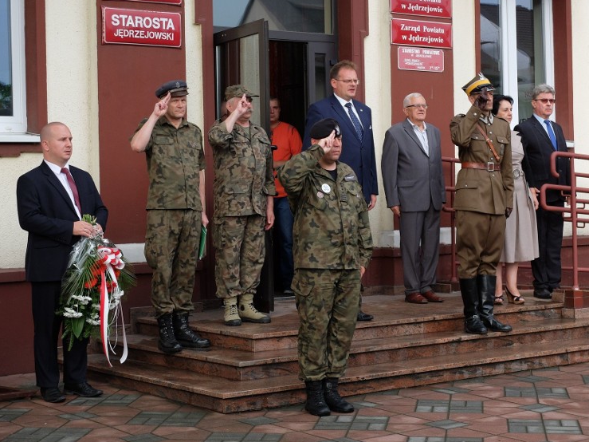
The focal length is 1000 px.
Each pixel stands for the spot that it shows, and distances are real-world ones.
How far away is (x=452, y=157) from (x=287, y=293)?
231cm

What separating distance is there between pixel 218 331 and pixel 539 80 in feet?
19.7

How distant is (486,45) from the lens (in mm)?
11068

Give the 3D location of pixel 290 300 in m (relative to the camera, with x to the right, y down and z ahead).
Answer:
(-0.04, 0.73, 9.17)

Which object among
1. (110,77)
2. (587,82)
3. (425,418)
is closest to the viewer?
(425,418)

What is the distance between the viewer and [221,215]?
293 inches

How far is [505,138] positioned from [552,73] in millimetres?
4015

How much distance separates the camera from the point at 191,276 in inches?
288

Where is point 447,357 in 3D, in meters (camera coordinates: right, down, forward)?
(1.15, 1.02, 7.52)

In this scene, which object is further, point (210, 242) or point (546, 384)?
point (210, 242)

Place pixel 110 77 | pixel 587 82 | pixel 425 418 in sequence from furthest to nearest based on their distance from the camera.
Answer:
1. pixel 587 82
2. pixel 110 77
3. pixel 425 418

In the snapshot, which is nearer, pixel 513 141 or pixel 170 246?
pixel 170 246

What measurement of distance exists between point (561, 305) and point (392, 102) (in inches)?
100

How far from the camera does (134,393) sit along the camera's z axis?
7.00m

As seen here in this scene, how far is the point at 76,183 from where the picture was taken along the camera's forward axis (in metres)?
7.00

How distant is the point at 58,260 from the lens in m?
6.79

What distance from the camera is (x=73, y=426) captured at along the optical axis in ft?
19.8

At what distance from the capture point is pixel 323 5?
986 cm

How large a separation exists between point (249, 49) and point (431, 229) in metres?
2.30

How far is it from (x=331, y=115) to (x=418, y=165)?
3.76 ft

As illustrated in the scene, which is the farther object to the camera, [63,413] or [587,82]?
[587,82]

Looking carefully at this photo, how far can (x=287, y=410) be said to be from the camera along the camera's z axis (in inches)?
252

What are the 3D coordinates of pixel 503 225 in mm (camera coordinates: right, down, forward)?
(1644, 35, 7843)
